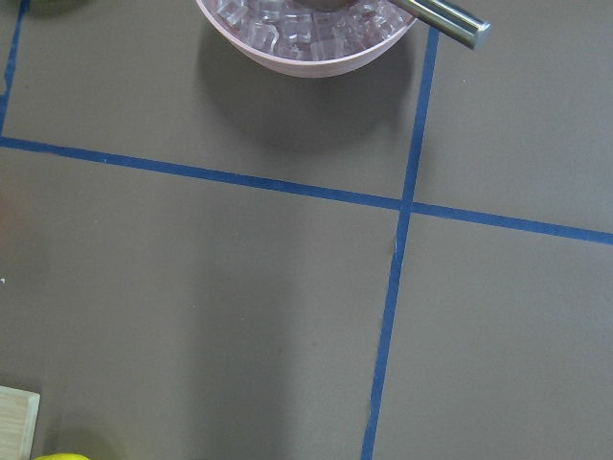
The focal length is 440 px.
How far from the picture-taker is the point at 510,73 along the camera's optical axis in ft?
1.367

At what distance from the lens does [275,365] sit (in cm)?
40.6

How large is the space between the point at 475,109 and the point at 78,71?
15.13 inches

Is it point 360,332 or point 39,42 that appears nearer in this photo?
point 360,332

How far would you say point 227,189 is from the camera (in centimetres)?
41.9

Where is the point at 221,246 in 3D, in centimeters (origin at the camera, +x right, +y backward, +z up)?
(-8.1, -41.5, -1.7)

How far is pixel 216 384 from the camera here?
16.03 inches

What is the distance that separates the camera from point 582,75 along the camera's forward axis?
41.4 centimetres

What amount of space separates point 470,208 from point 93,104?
37.3cm

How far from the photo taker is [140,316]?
1.357ft

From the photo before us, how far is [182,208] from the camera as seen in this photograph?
16.50 inches

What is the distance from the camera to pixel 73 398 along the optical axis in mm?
411

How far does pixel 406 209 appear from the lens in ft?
1.350

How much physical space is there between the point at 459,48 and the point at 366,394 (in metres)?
0.334

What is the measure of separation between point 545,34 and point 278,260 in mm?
331

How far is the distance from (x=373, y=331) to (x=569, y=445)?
20.0 cm

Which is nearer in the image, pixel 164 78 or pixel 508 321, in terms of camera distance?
pixel 508 321

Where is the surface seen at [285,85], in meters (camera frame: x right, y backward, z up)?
(-0.021, -0.423, 0.136)

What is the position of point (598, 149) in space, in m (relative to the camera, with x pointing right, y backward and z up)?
(0.269, -0.409, 0.074)

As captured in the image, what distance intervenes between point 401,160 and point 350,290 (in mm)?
131

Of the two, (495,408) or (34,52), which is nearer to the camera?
(495,408)
